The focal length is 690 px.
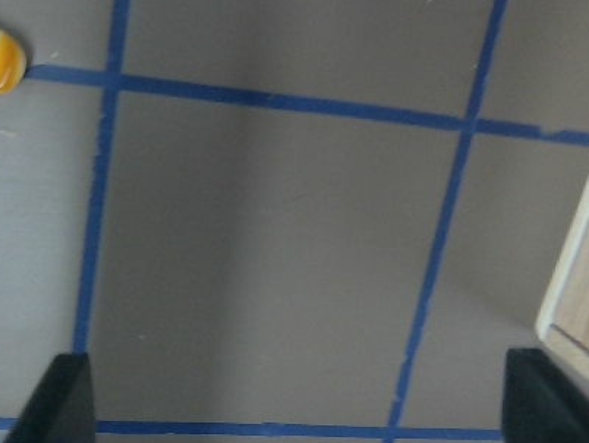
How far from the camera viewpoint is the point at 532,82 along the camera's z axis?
0.47 m

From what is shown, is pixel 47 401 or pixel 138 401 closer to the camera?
pixel 47 401

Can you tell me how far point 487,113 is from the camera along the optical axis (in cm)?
46.9

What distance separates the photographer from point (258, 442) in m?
0.51

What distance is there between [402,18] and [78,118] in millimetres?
212

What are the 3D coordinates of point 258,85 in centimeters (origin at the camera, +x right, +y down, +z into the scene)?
(-2.3, -8.5, 42.8)

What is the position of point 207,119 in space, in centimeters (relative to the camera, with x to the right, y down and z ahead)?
(-5.5, -6.4, 42.7)

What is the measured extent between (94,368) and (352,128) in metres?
0.24

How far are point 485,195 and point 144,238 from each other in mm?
238

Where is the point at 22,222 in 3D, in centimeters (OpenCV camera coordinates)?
(-17.1, 0.1, 42.1)

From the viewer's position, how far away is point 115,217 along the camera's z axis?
1.421 feet

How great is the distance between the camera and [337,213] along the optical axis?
0.47 metres

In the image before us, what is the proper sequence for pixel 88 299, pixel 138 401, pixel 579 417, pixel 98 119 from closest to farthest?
pixel 579 417 → pixel 98 119 → pixel 88 299 → pixel 138 401

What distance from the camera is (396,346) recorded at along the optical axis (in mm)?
512

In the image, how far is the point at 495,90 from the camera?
0.47 meters

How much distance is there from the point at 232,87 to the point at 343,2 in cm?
8.7

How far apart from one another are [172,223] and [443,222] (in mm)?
189

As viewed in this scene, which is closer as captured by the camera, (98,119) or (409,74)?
(98,119)

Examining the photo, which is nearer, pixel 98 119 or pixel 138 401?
pixel 98 119

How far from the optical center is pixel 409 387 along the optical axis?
1.724 ft

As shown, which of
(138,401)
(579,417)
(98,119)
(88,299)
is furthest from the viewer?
(138,401)

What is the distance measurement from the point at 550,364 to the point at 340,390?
38.7cm

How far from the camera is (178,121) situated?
1.389ft
